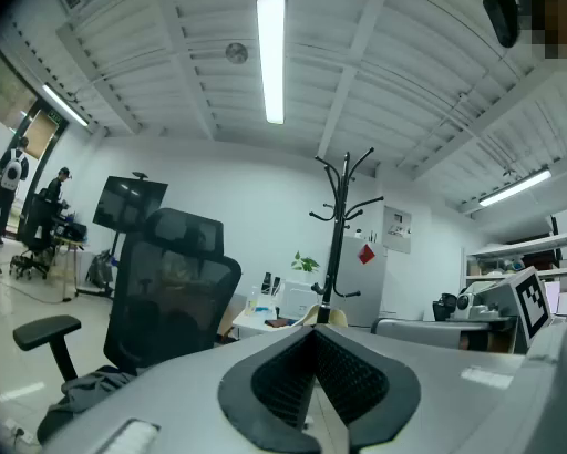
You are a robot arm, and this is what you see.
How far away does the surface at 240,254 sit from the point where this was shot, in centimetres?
198.0 centimetres.

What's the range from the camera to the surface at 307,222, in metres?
2.089 metres.

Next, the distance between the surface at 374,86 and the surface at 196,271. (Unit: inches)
81.0 inches.

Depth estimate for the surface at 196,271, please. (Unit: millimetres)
625 millimetres.

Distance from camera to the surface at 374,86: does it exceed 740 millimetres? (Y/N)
Y.

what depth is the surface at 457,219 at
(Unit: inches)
81.6 inches.

